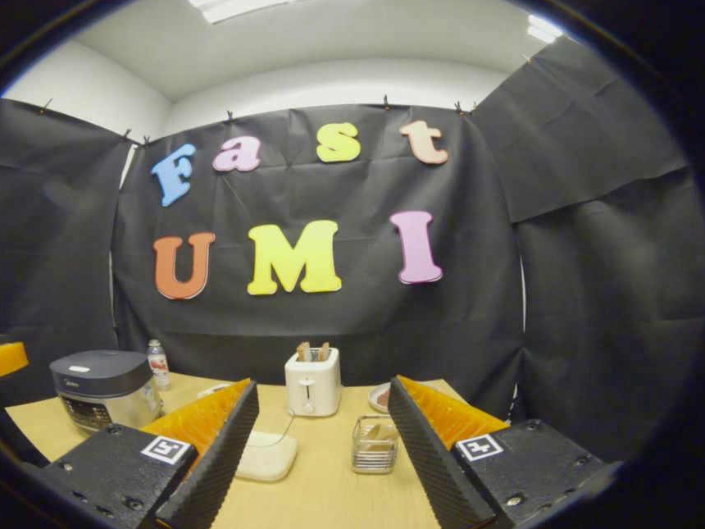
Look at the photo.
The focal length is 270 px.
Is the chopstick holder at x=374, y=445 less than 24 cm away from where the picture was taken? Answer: No.
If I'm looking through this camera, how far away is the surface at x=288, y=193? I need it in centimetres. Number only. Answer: 106.7
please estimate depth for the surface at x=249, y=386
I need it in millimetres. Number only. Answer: 130
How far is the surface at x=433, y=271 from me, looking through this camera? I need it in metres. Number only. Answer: 0.959
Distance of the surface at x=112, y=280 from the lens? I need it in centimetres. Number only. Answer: 87.6
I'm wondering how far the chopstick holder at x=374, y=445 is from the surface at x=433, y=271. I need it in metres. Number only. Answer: 0.740
